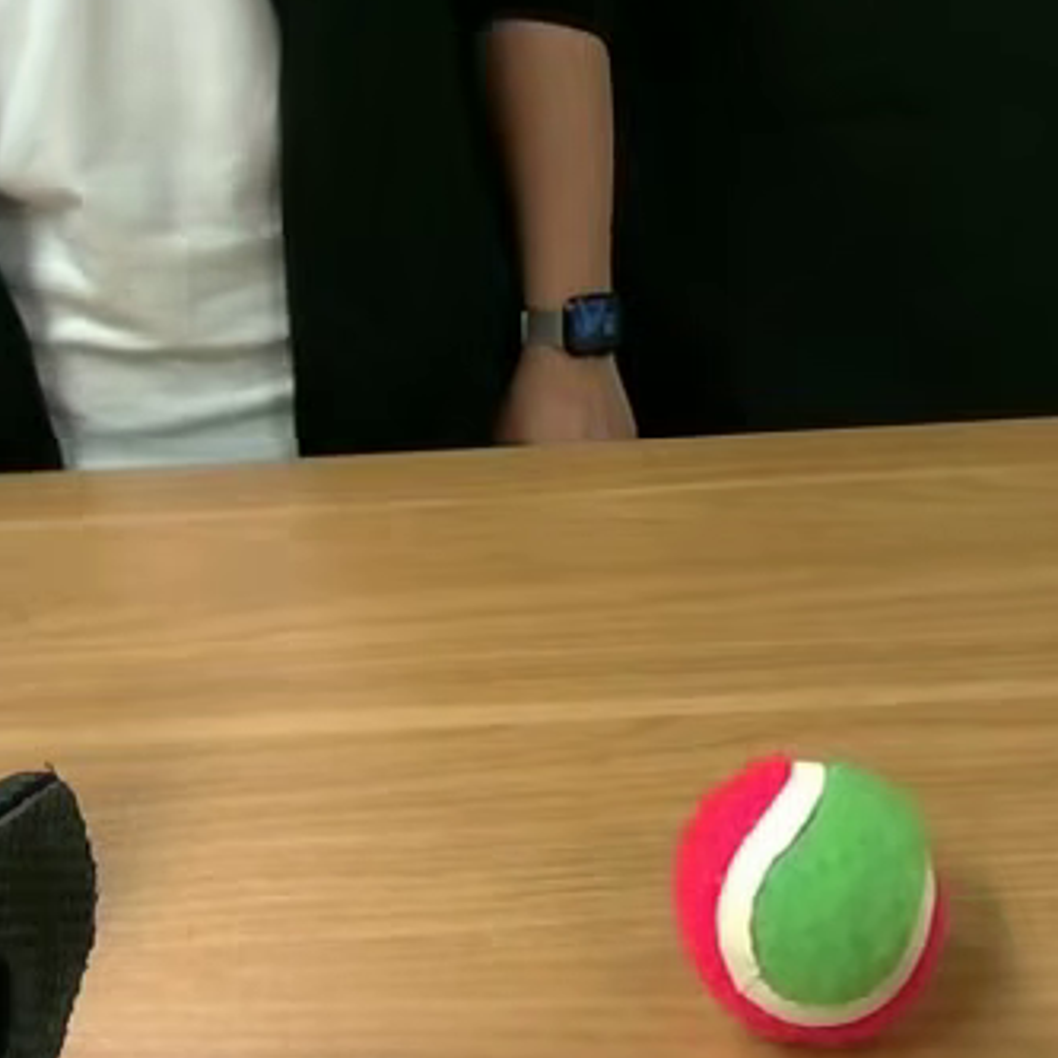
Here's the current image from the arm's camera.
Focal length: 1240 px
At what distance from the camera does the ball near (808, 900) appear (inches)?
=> 10.8
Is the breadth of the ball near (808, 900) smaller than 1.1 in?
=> no
